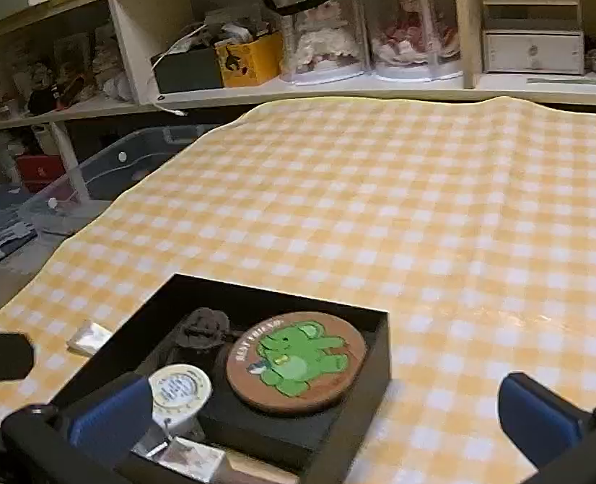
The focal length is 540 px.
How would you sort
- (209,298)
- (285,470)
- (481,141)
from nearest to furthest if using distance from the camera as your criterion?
(285,470) → (209,298) → (481,141)

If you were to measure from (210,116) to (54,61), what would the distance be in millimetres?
718

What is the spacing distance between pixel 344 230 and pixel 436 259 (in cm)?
11.3

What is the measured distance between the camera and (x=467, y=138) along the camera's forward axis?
0.697 meters

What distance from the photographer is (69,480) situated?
0.065 metres

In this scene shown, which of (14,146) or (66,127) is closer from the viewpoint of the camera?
(66,127)

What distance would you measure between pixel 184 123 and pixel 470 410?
0.908 metres

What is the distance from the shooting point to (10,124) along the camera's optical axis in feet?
4.467

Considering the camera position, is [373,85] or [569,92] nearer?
[569,92]

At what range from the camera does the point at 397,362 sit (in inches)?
16.88

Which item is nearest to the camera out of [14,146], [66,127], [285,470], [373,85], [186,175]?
[285,470]

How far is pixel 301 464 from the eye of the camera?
318 mm

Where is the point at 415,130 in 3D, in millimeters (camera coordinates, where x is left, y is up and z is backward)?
(-167, 161, -745)

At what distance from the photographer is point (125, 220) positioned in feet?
2.227

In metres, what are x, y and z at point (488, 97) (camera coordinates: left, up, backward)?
(-0.296, 0.227, -0.778)

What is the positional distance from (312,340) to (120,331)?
0.154m

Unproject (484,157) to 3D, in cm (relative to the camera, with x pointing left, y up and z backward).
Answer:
(-23.7, 10.8, -64.8)

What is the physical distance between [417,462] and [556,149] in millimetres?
478

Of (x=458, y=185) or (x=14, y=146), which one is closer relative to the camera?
(x=458, y=185)

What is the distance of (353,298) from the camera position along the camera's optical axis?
0.502 metres

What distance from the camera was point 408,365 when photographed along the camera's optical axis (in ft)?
1.391

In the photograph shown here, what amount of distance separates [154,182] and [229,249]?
0.226 meters

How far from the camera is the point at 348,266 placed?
1.771 ft
